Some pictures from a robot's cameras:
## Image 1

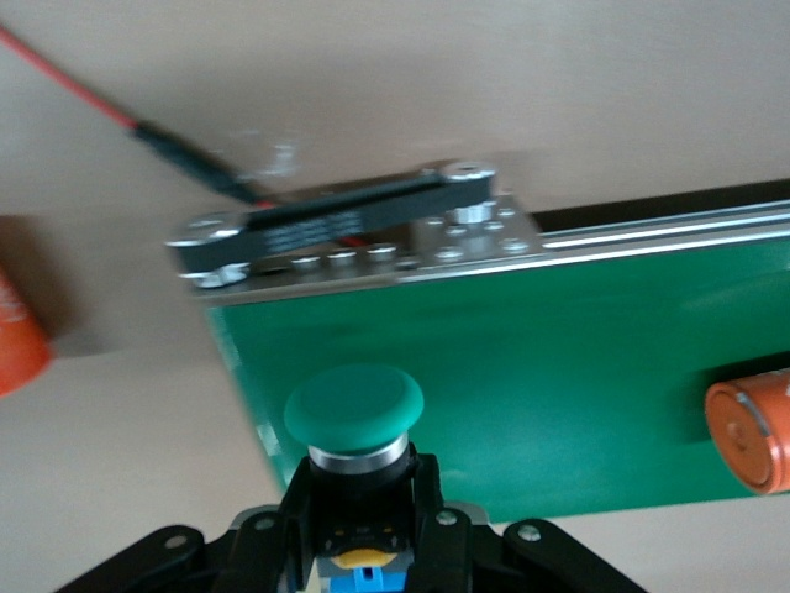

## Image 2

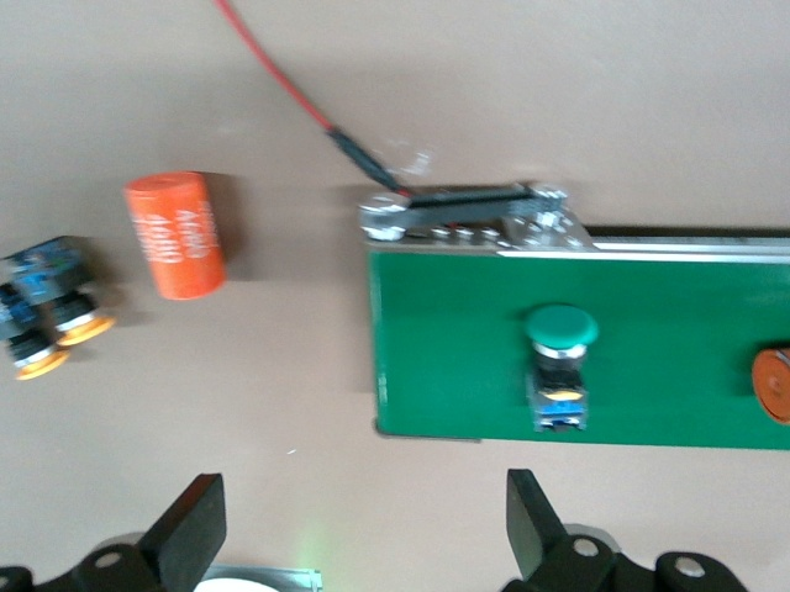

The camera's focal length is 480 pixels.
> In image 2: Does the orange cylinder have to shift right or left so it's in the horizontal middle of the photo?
right
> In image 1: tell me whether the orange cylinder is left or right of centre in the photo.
right
